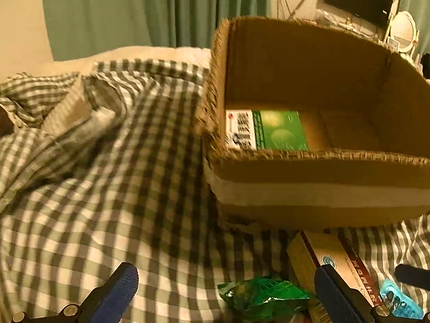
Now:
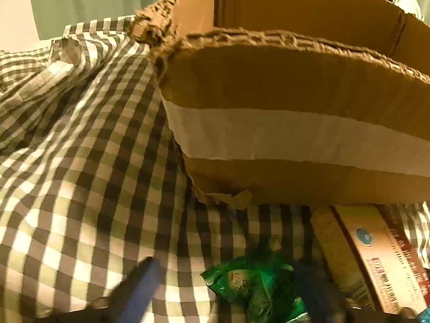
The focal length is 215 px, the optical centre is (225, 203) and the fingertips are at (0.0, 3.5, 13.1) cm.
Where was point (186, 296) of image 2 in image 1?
[211, 295]
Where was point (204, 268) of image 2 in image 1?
[223, 276]
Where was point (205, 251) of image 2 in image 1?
[223, 263]
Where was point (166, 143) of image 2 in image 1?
[192, 181]
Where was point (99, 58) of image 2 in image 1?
[132, 103]
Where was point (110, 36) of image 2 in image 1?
[136, 78]
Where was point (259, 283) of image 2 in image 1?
[258, 291]
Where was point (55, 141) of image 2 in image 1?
[102, 176]
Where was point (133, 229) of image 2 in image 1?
[173, 247]
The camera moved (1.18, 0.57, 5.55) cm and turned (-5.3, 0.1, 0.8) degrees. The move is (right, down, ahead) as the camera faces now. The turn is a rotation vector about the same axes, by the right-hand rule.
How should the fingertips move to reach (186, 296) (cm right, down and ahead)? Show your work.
Same point in image 1: (211, 295)
Lens distortion: too large to triangulate
Estimated depth ≈ 11.6 cm
Right of the camera ≈ -2.3 cm
Down from the camera ≈ 5.4 cm
Offset = (right, down, depth) − fingertips = (-2.3, 5.4, 11.6) − (0.0, 3.5, 13.1) = (-2.3, 1.9, -1.5) cm
Between the fingers? maybe
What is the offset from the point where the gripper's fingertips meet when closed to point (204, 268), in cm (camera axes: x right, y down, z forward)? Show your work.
Same point in image 1: (223, 276)
Lens distortion: small
Without the rotation = (223, 276) rotated by (5.3, -0.1, -0.8) degrees = (224, 254)
Disparity in x = 224 − 204 = 20 px
Pixels from centre = 224 − 225 = -1 px
Depth = (focal length × move right − pixels from centre × move ahead) / disparity = (215 × 1.18 − (-1) × 5.55) / 20 = (253.7 − (-5.55)) / 20 = 259.25 / 20 = 13.0 cm
Right of the camera = (x − centre x) × depth / focal length = (204 − 225) × 13.0 / 215 = -1.3 cm
Down from the camera = (y − centre y) × depth / focal length = (268 − 203) × 13.0 / 215 = 3.9 cm
Offset = (right, down, depth) − fingertips = (-1.3, 3.9, 13.0) − (0.0, 3.5, 13.1) = (-1.3, 0.4, -0.1) cm
Between the fingers? yes
